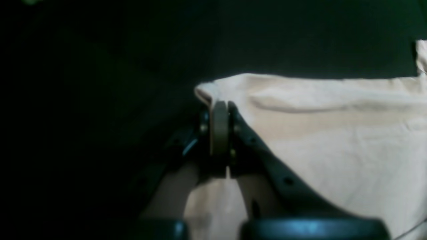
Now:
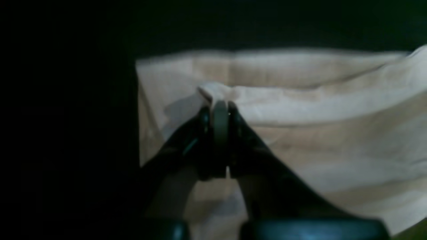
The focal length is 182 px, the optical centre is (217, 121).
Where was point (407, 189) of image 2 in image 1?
out of view
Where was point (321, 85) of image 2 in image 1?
hidden
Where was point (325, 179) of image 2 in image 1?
out of view
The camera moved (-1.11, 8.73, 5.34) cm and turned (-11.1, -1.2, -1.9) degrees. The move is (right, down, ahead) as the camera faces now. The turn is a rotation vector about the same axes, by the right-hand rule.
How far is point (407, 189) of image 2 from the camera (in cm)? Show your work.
In image 1: out of view, so can't triangulate
Depth ≈ 19.3 cm
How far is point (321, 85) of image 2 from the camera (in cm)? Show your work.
In image 1: hidden, so can't triangulate
Depth ≈ 16.8 cm
